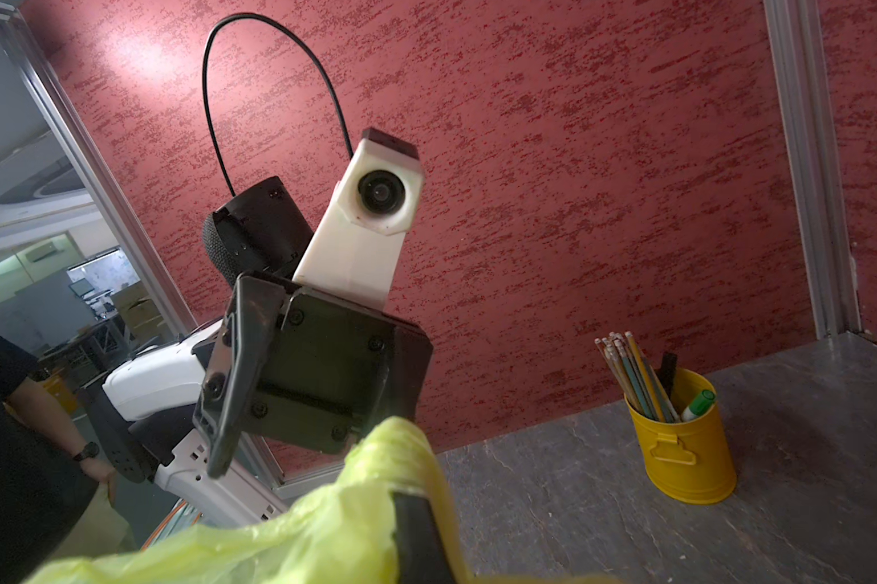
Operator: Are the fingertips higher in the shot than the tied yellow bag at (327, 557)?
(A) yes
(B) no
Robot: A
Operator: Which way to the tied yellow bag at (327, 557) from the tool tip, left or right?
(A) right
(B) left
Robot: B
